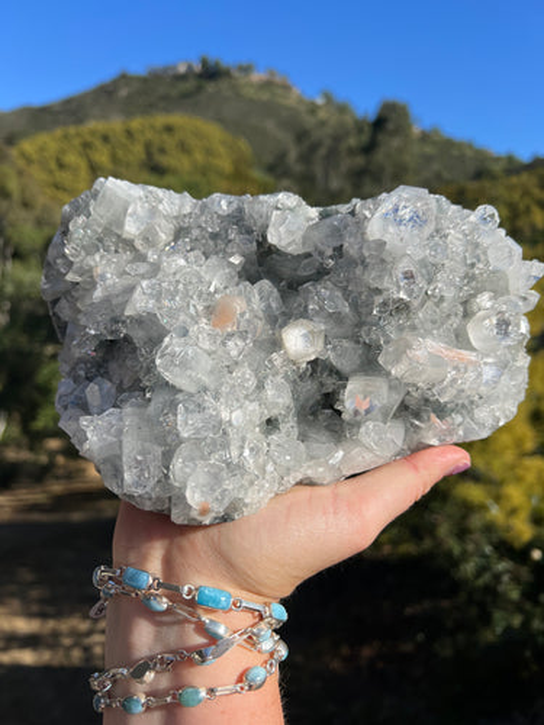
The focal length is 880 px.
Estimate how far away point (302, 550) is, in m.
0.302
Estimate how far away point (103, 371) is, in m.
0.339
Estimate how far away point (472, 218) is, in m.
0.322
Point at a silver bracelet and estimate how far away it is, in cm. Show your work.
Location: (199, 656)
Edge pixels: (90, 615), (285, 643)
Span in pixels = sqrt((285 - 90)**2 + (643 - 615)**2) = 197 px
Actual span ~ 6.5 cm
Depth = focal length * actual span / span in pixels = 880 * 6.5 / 197 = 29.0 cm
